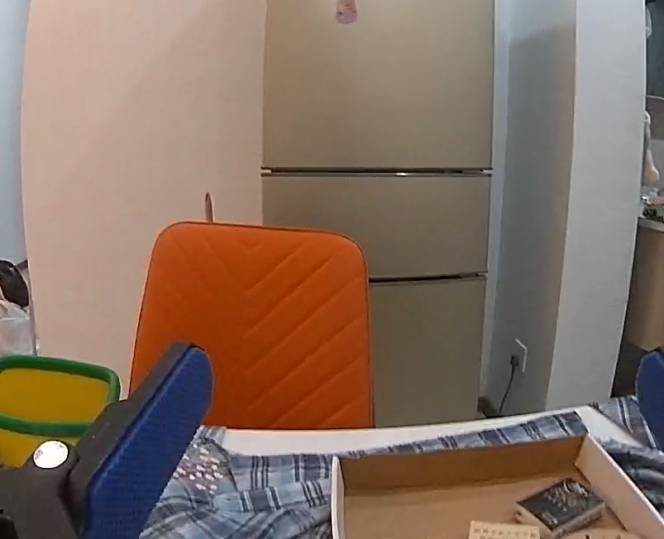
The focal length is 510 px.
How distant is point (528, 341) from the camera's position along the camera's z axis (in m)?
1.46

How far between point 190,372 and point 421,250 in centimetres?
104.8

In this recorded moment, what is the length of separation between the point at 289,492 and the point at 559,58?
1259 mm

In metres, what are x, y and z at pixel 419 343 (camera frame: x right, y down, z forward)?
(0.203, 0.177, 1.186)

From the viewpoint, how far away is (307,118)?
1.04 m

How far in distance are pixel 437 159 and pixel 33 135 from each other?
1.35 meters

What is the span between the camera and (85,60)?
1431 mm

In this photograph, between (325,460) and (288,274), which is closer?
(325,460)

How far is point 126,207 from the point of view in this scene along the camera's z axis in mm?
1569

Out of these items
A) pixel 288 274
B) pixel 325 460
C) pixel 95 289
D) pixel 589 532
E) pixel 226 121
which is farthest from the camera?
pixel 95 289

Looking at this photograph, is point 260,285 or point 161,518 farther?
point 260,285

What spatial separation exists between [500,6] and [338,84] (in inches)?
33.51

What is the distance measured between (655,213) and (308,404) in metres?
1.16

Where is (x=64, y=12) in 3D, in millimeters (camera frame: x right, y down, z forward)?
(-942, -802, 1381)

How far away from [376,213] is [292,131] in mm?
255

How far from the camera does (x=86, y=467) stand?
0.245 feet

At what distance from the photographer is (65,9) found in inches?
54.24

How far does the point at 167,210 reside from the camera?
1578 millimetres

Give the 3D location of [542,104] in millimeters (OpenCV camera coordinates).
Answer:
(596, -466, 1303)

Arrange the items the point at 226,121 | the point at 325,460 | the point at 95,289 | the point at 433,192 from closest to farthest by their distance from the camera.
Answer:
1. the point at 325,460
2. the point at 433,192
3. the point at 226,121
4. the point at 95,289

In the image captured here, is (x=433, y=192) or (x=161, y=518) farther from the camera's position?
(x=433, y=192)

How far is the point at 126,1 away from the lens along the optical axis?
1.39 m

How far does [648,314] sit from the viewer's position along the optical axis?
4.384 ft
